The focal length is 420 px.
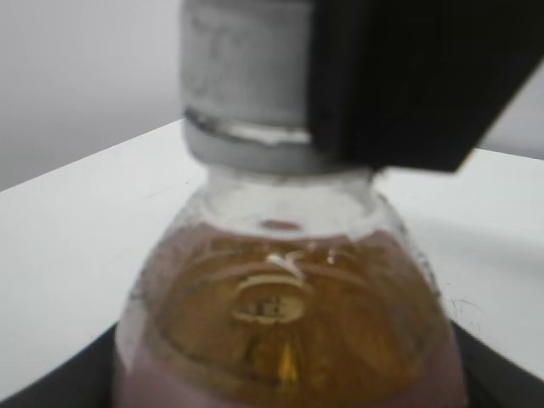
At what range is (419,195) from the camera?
16.81 inches

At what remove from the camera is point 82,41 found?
0.604 metres

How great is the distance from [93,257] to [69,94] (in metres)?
0.372

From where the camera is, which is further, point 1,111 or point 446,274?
point 1,111

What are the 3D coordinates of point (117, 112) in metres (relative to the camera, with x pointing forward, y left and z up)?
(0.683, 0.250, 0.126)

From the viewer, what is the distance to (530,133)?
1.711ft

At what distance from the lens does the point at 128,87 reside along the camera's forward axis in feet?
2.243

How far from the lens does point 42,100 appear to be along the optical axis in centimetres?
58.5

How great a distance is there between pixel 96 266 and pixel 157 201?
0.348ft

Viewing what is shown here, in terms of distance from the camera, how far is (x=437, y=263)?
0.328m

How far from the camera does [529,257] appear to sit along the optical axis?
1.105 ft

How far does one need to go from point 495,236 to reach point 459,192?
82 millimetres

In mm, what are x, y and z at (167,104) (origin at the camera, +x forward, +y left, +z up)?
(756, 189, 155)

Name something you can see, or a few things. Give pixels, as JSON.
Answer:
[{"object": "cap", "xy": [247, 76]}]

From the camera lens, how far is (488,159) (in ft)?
1.679

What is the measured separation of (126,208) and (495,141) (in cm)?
46.0

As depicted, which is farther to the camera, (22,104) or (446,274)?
(22,104)
